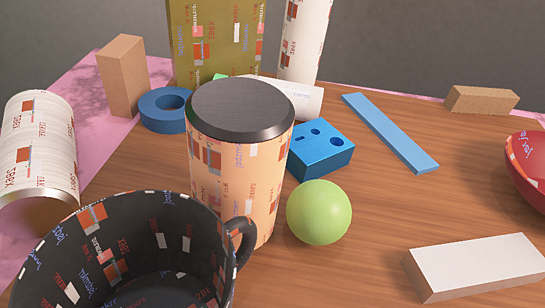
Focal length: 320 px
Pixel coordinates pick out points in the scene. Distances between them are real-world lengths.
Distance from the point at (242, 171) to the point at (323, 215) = 8.0 cm
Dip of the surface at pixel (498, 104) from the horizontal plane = 90 deg
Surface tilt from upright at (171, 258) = 7 deg
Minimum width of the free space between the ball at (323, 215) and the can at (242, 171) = 0.7 cm
